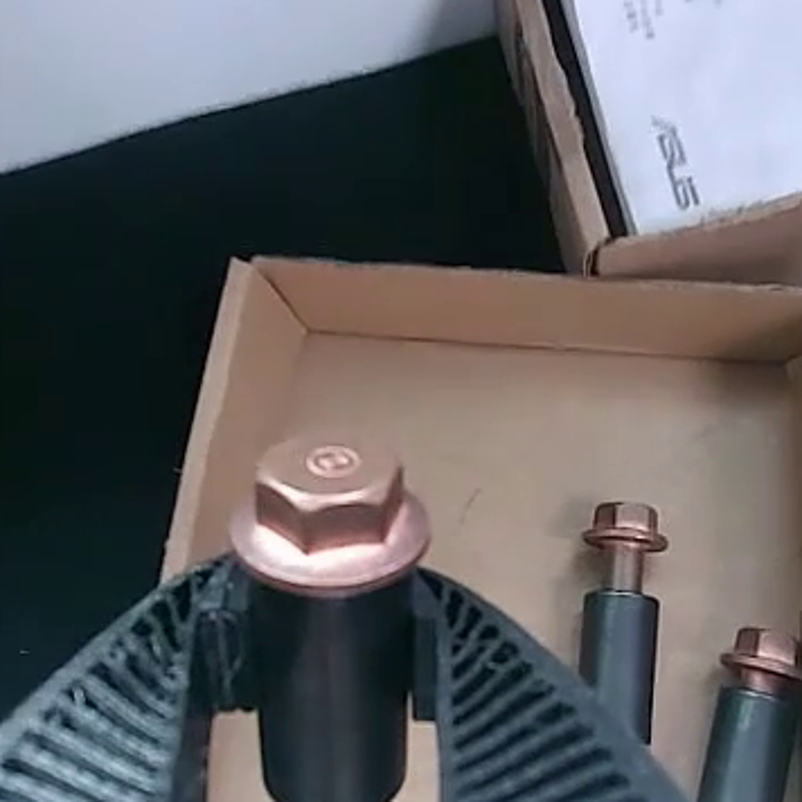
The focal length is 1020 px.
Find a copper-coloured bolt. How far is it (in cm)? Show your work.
Pixel: (625, 532)
Edge pixels: (625, 503), (625, 591)
Apparent size = 591 - 503 = 88 px
Real size ~ 2.0 cm
Depth = focal length * real size / apparent size = 1020 * 2.0 / 88 = 23.2 cm
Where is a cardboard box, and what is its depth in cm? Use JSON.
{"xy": [530, 397], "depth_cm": 27.2}
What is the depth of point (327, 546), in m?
0.106
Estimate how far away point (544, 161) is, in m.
0.279
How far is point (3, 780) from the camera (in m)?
0.089
